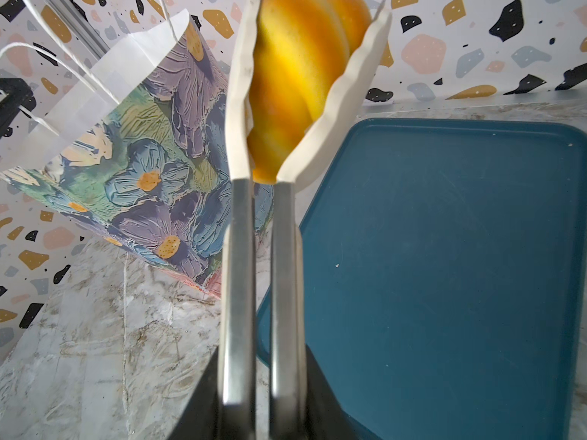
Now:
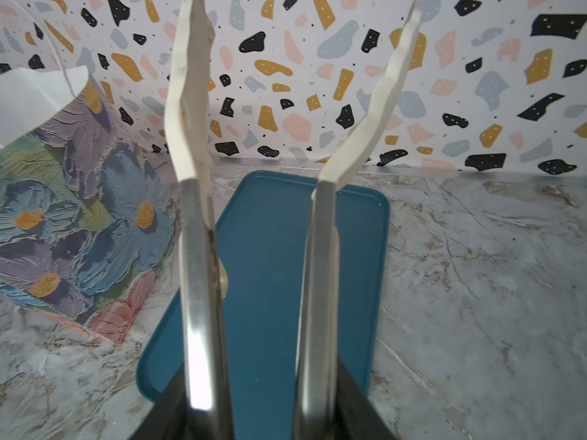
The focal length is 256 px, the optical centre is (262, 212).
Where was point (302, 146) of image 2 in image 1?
[428, 80]
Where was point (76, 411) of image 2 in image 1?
[200, 361]
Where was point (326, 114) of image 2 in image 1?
[473, 24]
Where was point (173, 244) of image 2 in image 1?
[274, 208]
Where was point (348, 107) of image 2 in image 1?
[516, 3]
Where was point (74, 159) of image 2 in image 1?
[181, 113]
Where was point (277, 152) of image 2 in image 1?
[390, 94]
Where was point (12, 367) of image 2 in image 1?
[148, 314]
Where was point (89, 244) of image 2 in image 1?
[201, 205]
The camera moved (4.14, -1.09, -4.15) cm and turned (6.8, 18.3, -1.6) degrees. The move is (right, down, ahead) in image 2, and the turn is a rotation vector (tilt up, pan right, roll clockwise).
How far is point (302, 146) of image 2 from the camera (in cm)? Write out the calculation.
Match in image 1: (428, 80)
Lens distortion: small, but non-square pixels can throw off triangulation
Depth by eye ~ 53.5 cm
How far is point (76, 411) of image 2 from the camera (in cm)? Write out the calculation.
Match in image 1: (200, 361)
Lens distortion: small, but non-square pixels can throw off triangulation
Depth by eye ~ 31.8 cm
